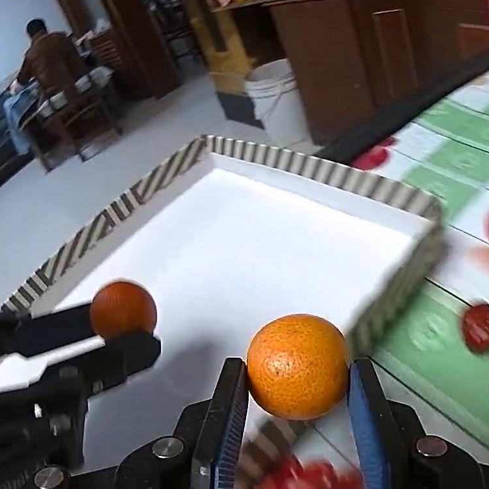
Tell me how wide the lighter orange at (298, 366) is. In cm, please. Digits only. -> 3.0
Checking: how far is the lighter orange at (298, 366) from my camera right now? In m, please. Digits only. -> 0.113
